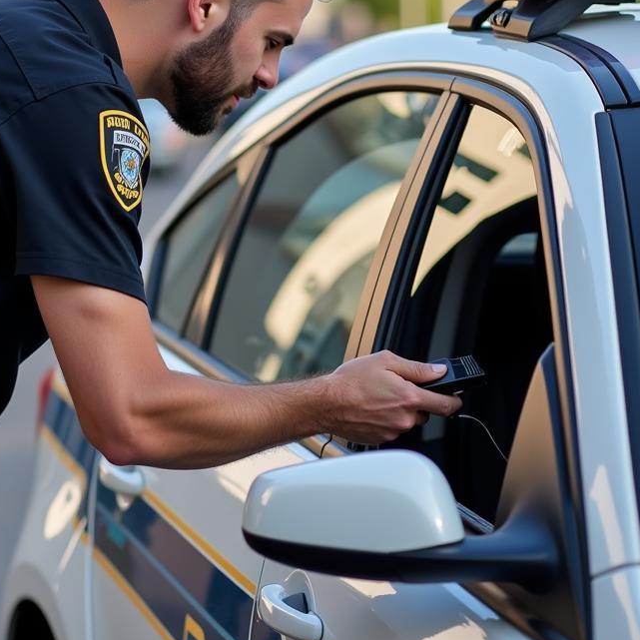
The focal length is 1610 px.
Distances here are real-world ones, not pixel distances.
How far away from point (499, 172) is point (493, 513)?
1.60 feet

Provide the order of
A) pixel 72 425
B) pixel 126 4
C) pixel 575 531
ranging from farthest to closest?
pixel 72 425, pixel 126 4, pixel 575 531

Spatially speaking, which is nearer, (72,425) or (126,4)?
(126,4)

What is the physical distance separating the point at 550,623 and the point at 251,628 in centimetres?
58

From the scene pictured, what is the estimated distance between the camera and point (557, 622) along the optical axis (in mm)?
1500

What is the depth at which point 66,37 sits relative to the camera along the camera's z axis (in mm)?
2042

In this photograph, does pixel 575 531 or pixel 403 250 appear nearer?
pixel 575 531

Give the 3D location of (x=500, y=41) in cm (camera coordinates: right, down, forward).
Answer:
(24, -37, 214)

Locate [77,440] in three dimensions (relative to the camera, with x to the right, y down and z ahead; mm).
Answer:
(-435, 217, 2879)

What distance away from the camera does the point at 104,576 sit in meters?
2.59

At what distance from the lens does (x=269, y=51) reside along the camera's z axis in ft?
7.69

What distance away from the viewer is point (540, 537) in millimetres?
1535

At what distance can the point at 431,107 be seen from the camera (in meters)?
2.32

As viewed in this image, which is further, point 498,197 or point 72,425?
point 72,425

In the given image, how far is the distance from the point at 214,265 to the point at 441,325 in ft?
1.93

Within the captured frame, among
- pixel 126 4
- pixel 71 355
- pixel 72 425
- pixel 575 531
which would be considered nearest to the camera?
pixel 575 531

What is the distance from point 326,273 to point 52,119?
1389 millimetres

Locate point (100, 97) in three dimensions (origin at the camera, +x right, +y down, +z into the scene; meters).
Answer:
(-0.27, -0.27, 1.95)

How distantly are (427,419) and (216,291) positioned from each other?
858mm

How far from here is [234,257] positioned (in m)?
2.88

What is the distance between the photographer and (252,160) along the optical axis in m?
2.91

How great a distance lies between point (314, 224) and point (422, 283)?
0.96 m

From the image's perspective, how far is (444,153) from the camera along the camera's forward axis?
2.17m
